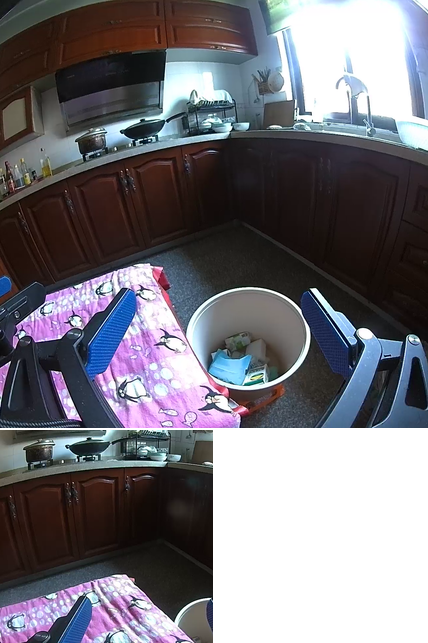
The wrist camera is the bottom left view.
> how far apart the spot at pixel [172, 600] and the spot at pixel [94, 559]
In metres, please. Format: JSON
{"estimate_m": 0.70}
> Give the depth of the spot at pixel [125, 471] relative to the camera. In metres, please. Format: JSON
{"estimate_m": 1.32}
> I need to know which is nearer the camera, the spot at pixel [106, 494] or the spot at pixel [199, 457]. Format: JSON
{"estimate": "spot at pixel [106, 494]"}
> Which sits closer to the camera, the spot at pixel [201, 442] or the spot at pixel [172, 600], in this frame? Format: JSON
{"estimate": "spot at pixel [172, 600]"}
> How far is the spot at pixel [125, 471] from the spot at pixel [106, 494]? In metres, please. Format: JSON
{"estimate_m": 0.23}
